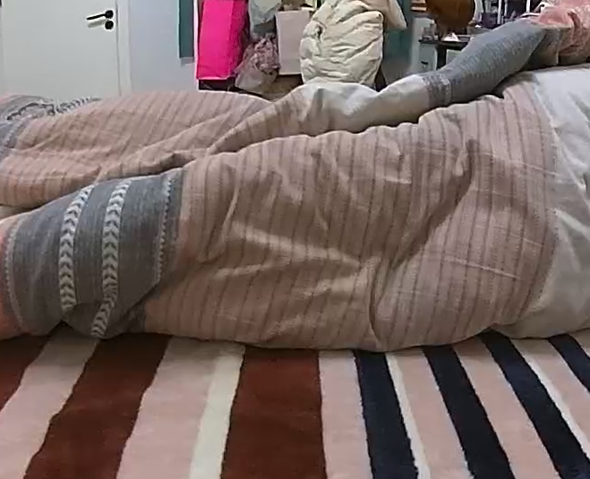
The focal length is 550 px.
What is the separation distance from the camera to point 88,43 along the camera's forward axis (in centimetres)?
291.6

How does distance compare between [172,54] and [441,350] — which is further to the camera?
[172,54]

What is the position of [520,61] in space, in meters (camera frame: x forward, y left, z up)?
(0.568, -0.247, 0.213)

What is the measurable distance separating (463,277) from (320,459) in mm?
219

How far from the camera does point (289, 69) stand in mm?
2533

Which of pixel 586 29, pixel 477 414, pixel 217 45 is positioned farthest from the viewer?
pixel 217 45

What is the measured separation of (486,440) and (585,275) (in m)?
0.212

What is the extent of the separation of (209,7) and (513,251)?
2408mm

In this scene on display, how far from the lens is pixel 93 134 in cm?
60.3

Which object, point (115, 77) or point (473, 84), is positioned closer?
point (473, 84)

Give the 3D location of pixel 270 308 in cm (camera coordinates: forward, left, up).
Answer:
(49.8, 2.2, -6.2)

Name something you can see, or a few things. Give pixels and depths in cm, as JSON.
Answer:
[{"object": "bunched striped duvet", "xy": [287, 228], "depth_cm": 49.6}]

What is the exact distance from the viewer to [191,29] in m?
2.816

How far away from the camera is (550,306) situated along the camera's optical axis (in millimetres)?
486

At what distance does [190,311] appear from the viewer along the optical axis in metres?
0.501

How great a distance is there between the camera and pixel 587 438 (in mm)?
374

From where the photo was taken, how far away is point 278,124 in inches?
21.94

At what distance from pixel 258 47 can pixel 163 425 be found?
8.080 feet
